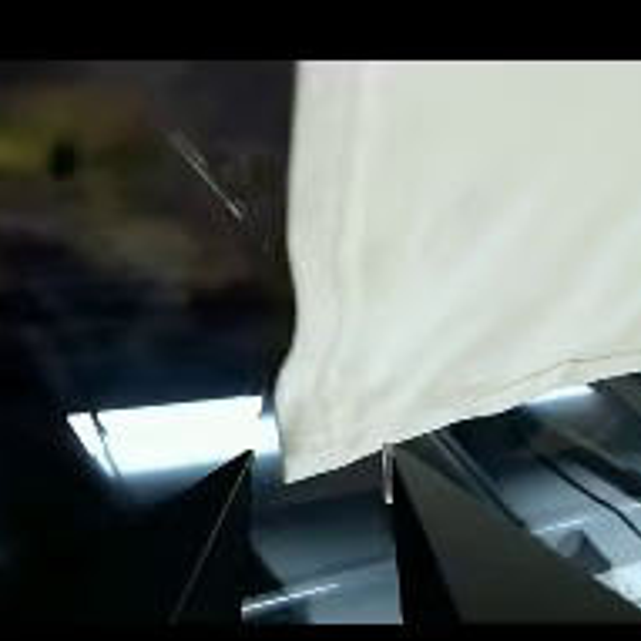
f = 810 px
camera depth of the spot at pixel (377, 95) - 7.7 in.
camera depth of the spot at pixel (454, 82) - 8.0 in.
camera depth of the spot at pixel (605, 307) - 11.0 in.
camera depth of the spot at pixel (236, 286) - 8.2 in.
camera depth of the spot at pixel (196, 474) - 9.4 in.
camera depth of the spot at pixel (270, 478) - 10.0 in.
